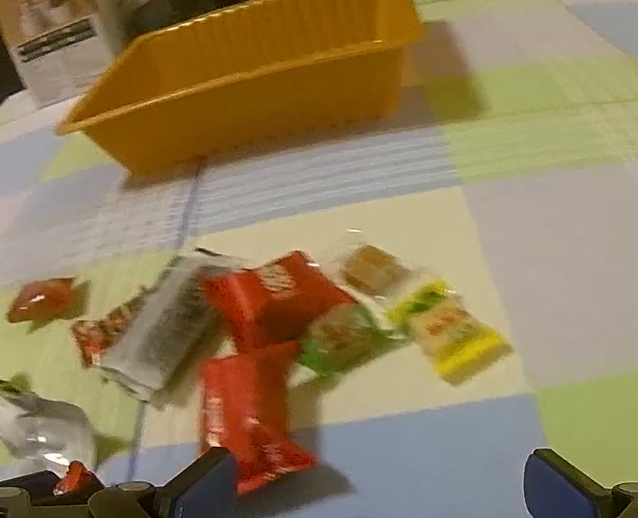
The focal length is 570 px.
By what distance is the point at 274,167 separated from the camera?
39.2 cm

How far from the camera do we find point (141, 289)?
309mm

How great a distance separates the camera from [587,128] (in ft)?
1.113

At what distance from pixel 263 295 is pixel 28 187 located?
36.5cm

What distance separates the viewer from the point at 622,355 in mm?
210

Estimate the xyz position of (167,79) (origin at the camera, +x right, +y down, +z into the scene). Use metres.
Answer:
(-0.155, -0.183, 0.555)

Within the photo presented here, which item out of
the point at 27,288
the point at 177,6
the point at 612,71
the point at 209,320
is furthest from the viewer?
the point at 177,6

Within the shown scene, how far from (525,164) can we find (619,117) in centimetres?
8.9

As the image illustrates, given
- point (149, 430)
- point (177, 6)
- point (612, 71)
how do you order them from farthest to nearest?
point (177, 6)
point (612, 71)
point (149, 430)

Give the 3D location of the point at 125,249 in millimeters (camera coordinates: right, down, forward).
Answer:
(-129, -8, 370)

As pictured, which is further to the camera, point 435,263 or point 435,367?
point 435,263

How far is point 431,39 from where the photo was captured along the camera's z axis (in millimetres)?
503

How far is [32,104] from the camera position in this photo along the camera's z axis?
2.298ft

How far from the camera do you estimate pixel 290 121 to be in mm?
407

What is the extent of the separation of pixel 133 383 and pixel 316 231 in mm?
131

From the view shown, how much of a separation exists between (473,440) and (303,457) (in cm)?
6.3

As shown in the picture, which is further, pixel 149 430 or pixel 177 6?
pixel 177 6

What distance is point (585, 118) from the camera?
34.9cm

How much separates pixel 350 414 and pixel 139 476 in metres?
0.097

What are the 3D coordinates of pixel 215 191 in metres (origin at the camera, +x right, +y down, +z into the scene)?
(-0.071, -0.046, 0.391)

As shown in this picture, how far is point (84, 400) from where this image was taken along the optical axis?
0.900 ft

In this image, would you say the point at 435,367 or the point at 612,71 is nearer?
the point at 435,367

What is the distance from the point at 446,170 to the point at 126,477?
0.242m
